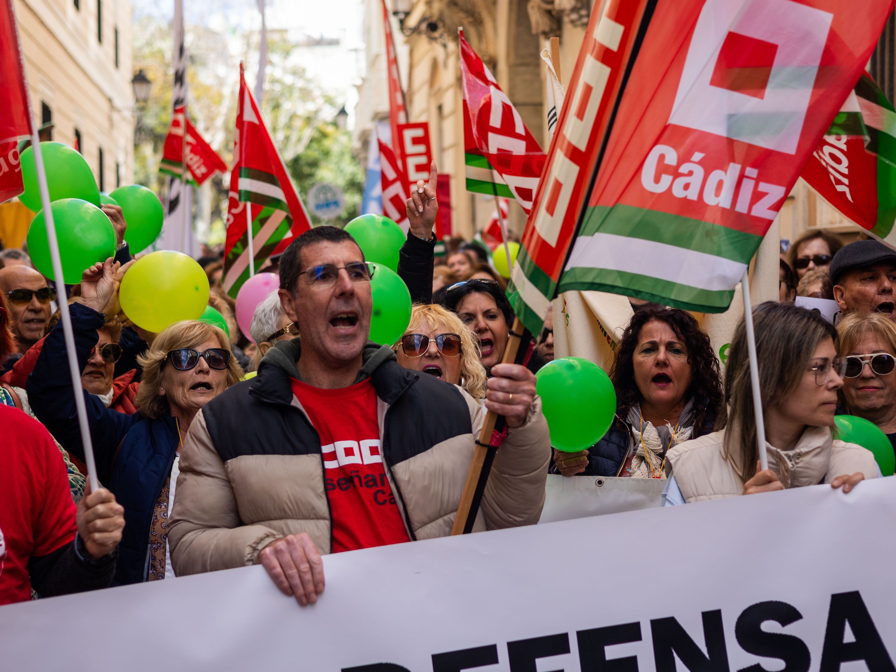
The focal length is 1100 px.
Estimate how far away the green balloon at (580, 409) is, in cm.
332.8
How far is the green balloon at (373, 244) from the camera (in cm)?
516.0
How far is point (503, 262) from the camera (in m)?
7.859
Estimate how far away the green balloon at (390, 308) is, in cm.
397.5
